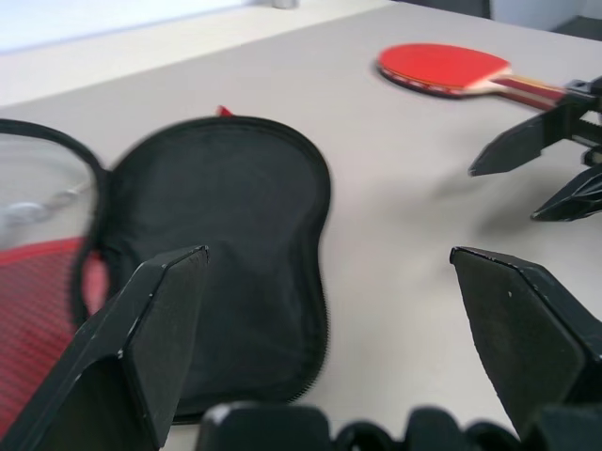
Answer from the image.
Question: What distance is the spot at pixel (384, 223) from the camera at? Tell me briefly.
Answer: 26.2 centimeters, roughly.

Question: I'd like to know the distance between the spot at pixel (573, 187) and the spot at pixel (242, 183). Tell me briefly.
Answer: Somewhere around 20.9 centimeters.

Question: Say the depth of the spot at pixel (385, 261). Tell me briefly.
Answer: Around 23.7 centimeters.

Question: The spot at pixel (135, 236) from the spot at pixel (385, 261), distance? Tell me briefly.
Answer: Around 16.1 centimeters, point to point.

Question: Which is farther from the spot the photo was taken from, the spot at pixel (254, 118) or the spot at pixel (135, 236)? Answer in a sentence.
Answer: It would be the spot at pixel (254, 118).

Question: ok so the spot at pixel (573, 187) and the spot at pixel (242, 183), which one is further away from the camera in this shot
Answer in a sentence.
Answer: My answer is the spot at pixel (242, 183).

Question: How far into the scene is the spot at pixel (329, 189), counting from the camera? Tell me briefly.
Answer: Somewhere near 26.5 centimeters.

